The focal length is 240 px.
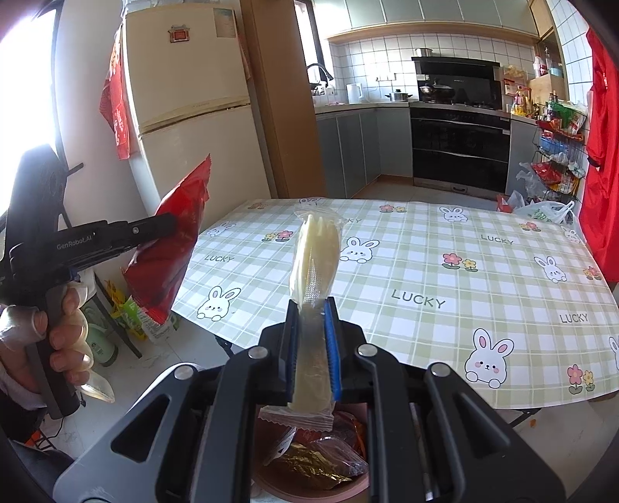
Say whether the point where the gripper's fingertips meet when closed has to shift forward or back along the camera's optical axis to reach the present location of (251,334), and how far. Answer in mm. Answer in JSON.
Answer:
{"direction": "forward", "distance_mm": 233}

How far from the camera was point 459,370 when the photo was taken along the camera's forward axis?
24.0 cm

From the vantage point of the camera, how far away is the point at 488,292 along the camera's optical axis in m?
0.333

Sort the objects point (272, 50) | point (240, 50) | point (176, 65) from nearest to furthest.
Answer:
point (176, 65) → point (240, 50) → point (272, 50)

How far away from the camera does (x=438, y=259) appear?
43.6 centimetres

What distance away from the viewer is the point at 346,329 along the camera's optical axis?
0.308 ft

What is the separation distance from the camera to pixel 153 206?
0.801 m

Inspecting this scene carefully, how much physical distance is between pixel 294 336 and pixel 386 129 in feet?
7.420

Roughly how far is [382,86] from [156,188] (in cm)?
255.5

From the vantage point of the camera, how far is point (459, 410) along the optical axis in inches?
1.97

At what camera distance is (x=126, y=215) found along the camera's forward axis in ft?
3.287

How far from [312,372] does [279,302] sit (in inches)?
12.59

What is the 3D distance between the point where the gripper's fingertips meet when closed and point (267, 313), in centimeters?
28.8

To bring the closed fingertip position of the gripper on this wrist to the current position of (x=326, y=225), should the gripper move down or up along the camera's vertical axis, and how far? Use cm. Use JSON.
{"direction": "up", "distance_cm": 5.0}

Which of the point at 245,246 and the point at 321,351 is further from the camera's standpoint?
the point at 245,246

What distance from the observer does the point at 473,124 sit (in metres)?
1.418

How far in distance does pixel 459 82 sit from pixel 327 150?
164.8cm

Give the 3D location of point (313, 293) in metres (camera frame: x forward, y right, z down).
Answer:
(0.122, 0.002, 0.024)

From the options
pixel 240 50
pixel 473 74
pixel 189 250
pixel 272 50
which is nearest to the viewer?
pixel 189 250

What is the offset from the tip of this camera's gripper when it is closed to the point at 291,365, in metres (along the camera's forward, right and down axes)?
(-0.054, -0.007, 0.004)

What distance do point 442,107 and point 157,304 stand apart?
7.179ft

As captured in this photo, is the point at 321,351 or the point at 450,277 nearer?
the point at 321,351

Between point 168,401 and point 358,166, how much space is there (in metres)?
1.907

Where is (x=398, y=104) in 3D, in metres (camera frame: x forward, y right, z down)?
(1.703, 0.773, -1.254)

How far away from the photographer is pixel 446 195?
5.966ft

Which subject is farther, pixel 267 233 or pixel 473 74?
pixel 473 74

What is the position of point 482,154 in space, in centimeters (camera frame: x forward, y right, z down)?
(151.1, 145.3, -78.5)
